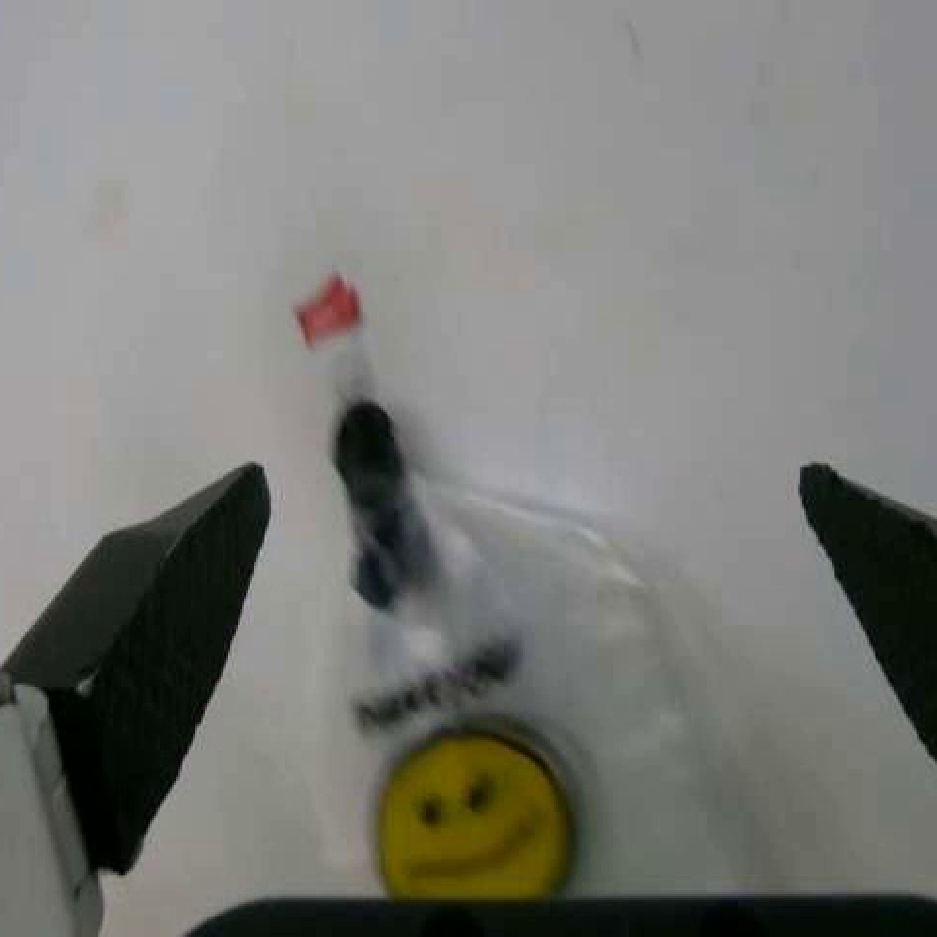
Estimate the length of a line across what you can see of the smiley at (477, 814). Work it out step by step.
True span ≈ 14.5 cm
Edge pixels: (377, 814), (570, 814)
Span in pixels = 570 - 377 = 193 px
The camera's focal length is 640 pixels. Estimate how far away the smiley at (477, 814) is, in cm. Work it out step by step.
Distance = focal length × true span / span in pixels = 640 × 14.5 / 193 = 48.1 cm
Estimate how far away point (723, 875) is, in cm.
43.2
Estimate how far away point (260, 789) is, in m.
0.588
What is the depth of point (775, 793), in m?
0.417
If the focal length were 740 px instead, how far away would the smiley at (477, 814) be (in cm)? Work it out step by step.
Distance = focal length × true span / span in pixels = 740 × 14.5 / 193 = 55.6 cm
